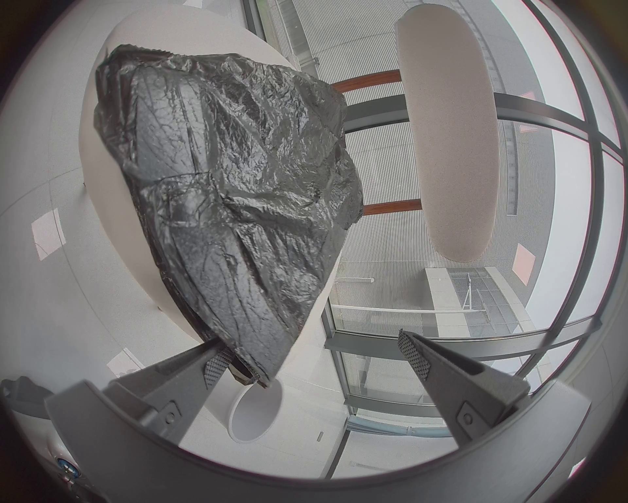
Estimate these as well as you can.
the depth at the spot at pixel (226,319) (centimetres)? 7.3cm.
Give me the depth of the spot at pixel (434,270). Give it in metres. 0.812m.
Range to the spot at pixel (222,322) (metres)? 0.071m.
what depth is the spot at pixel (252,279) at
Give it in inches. 3.3in.
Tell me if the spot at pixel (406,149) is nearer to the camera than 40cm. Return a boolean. False
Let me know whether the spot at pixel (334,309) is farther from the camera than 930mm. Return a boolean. True
